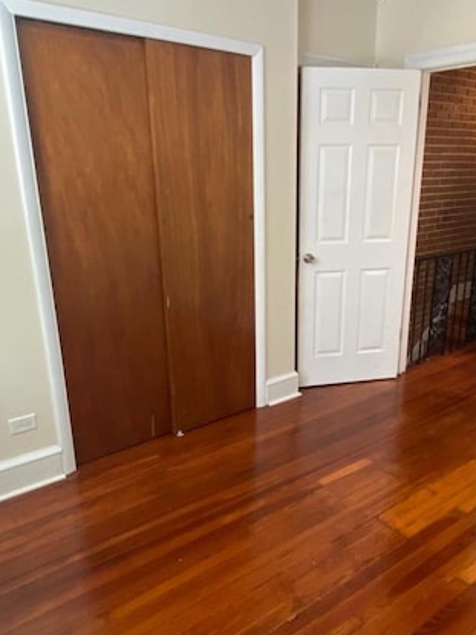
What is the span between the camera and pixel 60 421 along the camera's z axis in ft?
8.67

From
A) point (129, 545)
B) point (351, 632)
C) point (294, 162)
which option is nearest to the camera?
point (351, 632)

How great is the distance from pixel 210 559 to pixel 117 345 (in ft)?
3.94

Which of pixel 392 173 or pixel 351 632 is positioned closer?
pixel 351 632

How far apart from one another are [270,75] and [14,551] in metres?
2.67

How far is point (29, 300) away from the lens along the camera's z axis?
2479mm

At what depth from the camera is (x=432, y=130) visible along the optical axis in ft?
12.4

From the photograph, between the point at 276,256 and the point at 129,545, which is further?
the point at 276,256

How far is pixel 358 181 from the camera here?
3418mm

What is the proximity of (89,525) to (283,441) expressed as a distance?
113cm

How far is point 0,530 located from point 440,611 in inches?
70.7

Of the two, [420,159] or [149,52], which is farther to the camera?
[420,159]

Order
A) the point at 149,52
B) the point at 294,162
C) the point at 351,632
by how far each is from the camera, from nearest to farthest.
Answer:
the point at 351,632 < the point at 149,52 < the point at 294,162

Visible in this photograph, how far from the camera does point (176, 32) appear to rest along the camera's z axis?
105 inches

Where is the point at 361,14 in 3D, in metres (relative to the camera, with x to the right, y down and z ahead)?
(0.81, -1.94, 3.54)

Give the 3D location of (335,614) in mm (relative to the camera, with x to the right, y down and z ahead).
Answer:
(340, 1023, 1762)

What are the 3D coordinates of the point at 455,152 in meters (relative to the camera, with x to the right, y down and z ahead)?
(1.65, -1.24, 4.04)

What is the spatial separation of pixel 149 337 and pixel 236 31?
5.40 feet

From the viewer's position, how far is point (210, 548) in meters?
2.13

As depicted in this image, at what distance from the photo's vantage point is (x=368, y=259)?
3.55m

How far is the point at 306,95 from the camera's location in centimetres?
324

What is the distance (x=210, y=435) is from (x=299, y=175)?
1.66 meters

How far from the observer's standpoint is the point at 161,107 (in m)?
2.71
